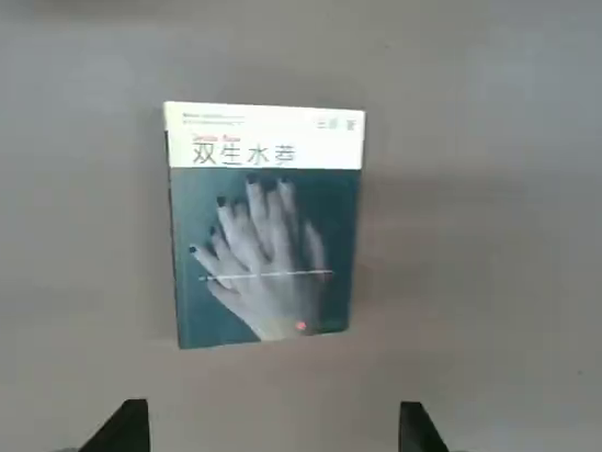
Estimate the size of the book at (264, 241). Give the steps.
Actual size ≈ 20.7 cm
Edges: (264, 106), (264, 340)
Apparent size = 340 - 106 = 234 px
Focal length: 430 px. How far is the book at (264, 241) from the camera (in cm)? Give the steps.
Depth = focal length * actual size / apparent size = 430 * 20.7 / 234 = 38.0 cm
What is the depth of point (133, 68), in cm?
34.6
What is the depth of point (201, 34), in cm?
34.4
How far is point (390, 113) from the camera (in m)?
0.379
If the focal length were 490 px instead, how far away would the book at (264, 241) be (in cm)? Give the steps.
Depth = focal length * actual size / apparent size = 490 * 20.7 / 234 = 43.3 cm
